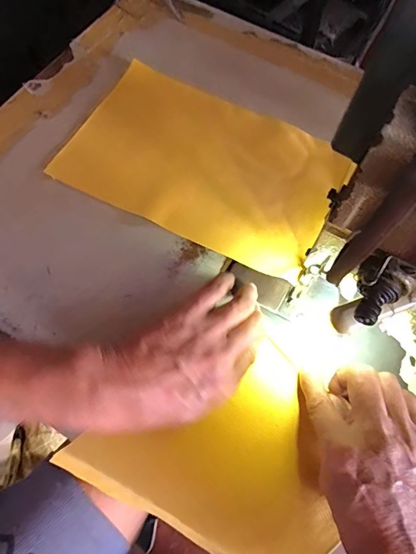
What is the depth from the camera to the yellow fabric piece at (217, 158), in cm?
40.5
